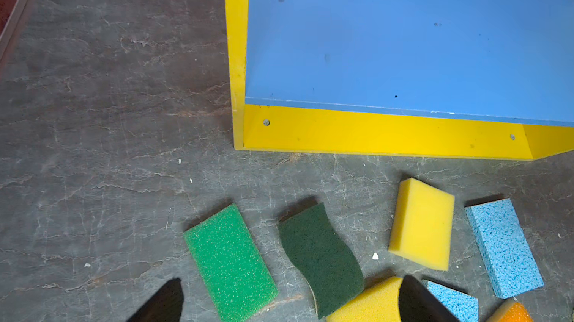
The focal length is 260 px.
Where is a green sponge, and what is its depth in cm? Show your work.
Pixel: (234, 271)
Endpoints: (204, 281), (259, 254)
Size in pixels = sqrt((259 - 204)**2 + (281 - 254)**2) = 61 px
Physical size ~ 6.7 cm
Distance = focal length * physical size / size in pixels = 260 * 6.7 / 61 = 28.6 cm
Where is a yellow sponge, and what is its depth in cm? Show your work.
Pixel: (423, 214)
Endpoints: (417, 262), (430, 186)
Size in pixels = sqrt((430 - 417)**2 + (262 - 186)**2) = 77 px
Physical size ~ 9.9 cm
Distance = focal length * physical size / size in pixels = 260 * 9.9 / 77 = 33.4 cm
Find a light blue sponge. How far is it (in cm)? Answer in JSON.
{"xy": [514, 275], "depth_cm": 36.5}
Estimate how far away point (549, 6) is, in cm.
34.9
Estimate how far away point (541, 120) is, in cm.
28.6
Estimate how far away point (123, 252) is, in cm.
29.8
